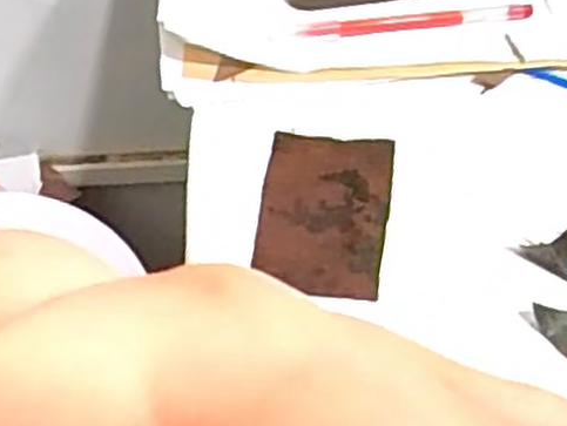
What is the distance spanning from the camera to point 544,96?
0.46 meters

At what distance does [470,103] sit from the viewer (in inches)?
18.19

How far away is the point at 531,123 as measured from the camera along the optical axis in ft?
1.46

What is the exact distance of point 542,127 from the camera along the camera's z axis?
444mm

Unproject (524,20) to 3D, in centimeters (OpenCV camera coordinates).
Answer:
(12.9, -10.4, 50.0)

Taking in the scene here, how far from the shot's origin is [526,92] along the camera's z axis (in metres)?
0.46

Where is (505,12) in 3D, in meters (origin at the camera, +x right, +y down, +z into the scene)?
(0.120, -0.109, 0.505)

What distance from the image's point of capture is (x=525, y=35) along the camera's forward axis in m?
0.49

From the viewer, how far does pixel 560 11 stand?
0.51m

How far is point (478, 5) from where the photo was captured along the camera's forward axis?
1.688 feet

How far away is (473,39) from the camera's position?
0.49m
